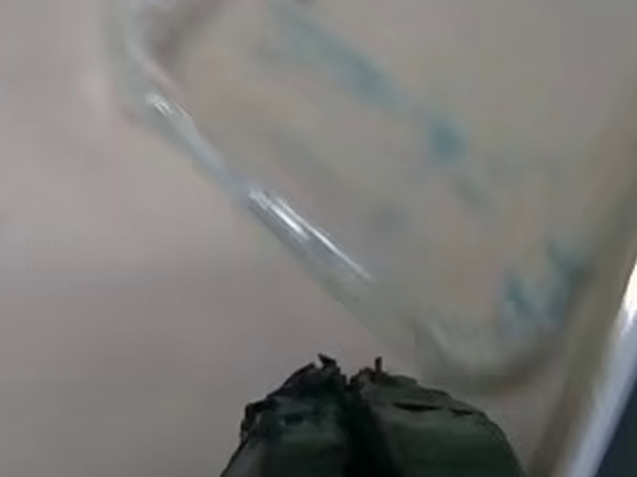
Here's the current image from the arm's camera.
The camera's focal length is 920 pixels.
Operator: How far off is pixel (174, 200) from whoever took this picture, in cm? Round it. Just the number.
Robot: 11
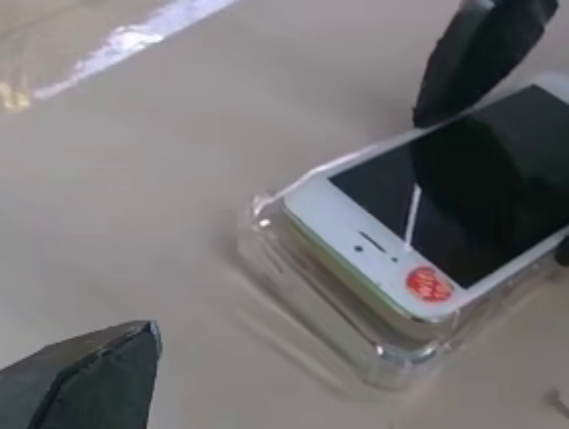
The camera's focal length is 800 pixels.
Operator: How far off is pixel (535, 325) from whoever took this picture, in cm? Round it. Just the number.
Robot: 19
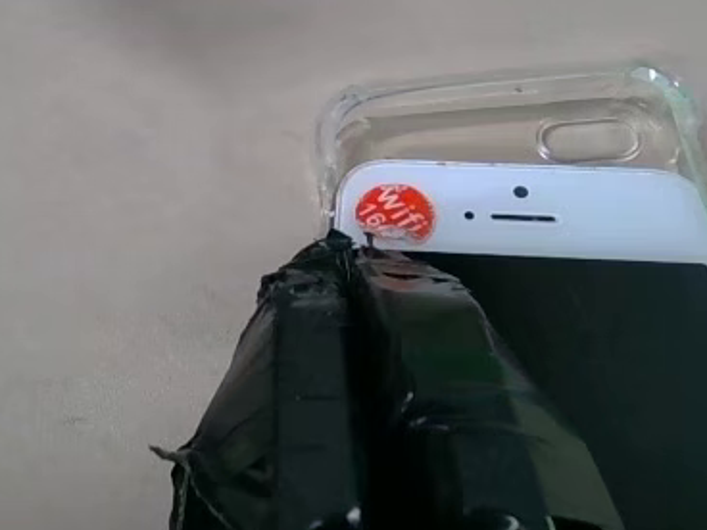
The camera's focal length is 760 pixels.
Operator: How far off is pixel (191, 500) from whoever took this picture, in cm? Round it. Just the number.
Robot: 6
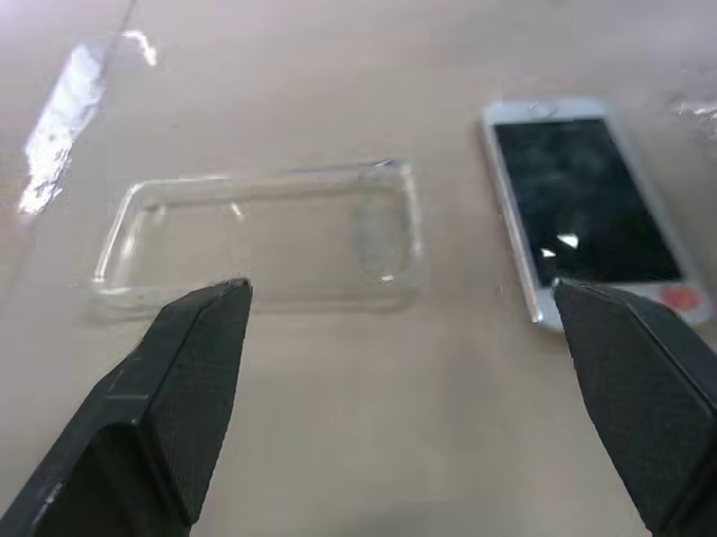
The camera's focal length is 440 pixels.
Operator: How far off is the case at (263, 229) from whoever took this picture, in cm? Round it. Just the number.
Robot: 17
